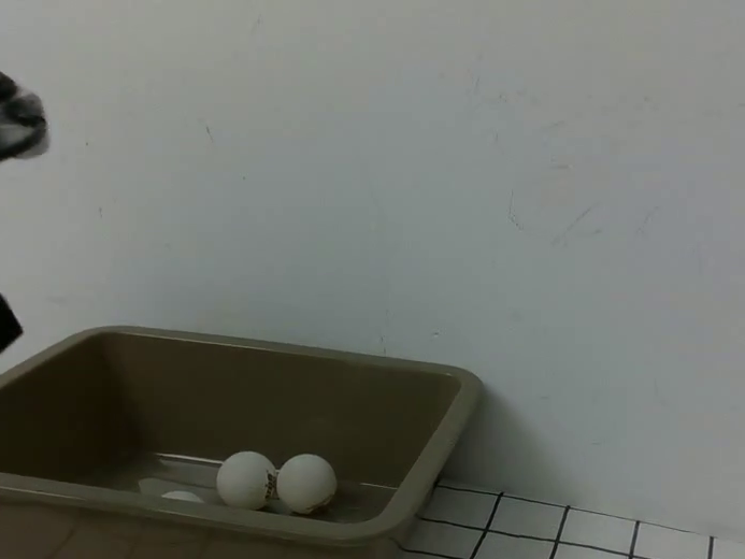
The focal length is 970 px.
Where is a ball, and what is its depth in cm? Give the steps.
Location: (307, 482)
Edge pixels: (285, 504), (328, 462)
Size in pixels = sqrt((328 - 285)^2 + (504 - 462)^2) = 60 px
Physical size ≈ 3.9 cm
Depth = focal length * physical size / size in pixels = 970 * 3.9 / 60 = 63.0 cm
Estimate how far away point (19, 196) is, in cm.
75.7
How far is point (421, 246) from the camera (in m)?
0.646
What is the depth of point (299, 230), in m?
0.677
